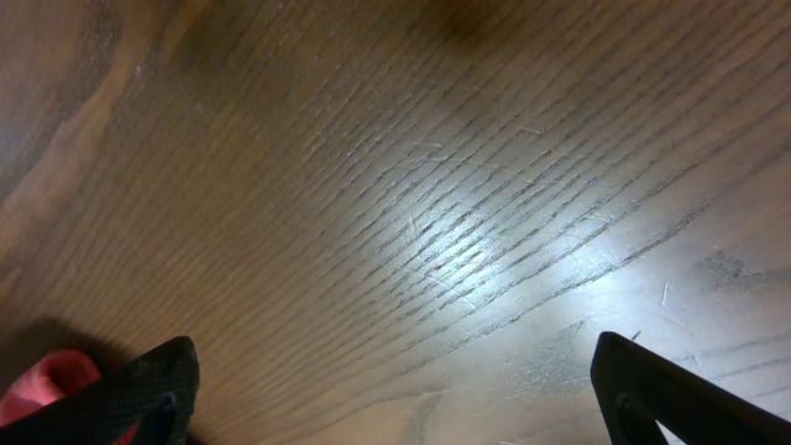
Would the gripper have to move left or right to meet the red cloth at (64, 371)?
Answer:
Left, no doubt.
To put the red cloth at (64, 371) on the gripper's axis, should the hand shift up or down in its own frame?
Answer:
Shift down.
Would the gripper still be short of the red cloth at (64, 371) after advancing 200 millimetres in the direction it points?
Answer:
no
